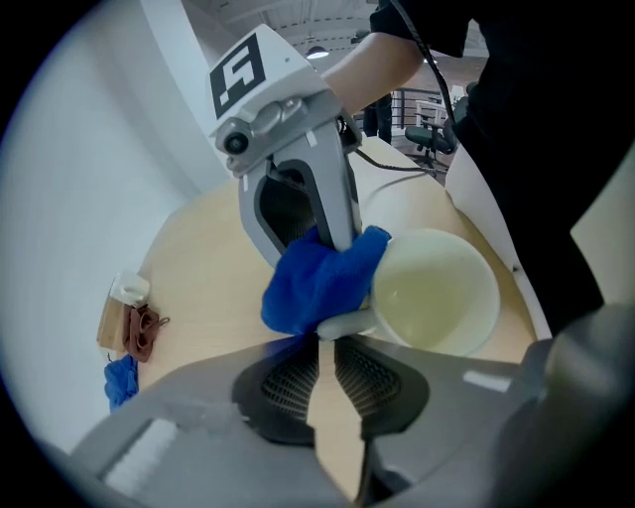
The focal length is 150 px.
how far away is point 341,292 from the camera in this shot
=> approximately 91 mm
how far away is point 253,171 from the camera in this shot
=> approximately 118 mm
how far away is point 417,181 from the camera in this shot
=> approximately 276 mm
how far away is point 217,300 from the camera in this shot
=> approximately 206 mm
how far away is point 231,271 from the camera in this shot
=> approximately 234 mm
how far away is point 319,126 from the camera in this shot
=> approximately 92 mm
